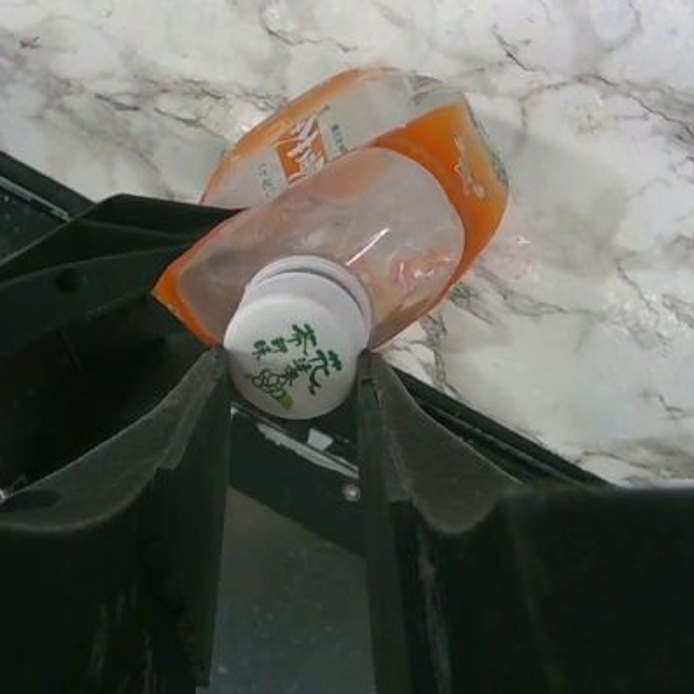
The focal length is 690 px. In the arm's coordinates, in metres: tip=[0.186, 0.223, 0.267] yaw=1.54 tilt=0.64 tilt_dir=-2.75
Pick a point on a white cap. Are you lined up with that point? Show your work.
White cap: at (296, 336)
Going straight down, the gripper lands at: (300, 369)
Offset right in the image ~ 0.001 m
Offset up in the image ~ 0.009 m
Image right, in the arm's axes = (cos(yaw), sin(yaw)) = (cos(1.54), sin(1.54)) = (0.031, 1.000)
Image up, in the arm's axes = (-sin(yaw), cos(yaw)) = (-1.000, 0.031)
Move = offset right * image right + offset up * image up = 0.001 * (0.031, 1.000) + 0.009 * (-1.000, 0.031) = (-0.009, 0.001) m
New position = tip + move = (0.186, 0.223) + (-0.009, 0.001) = (0.177, 0.224) m
Distance to move = sqrt((-0.009)**2 + 0.001**2) = 0.009 m
Lined up (within 0.02 m)? 0.009 < 0.02, so yes
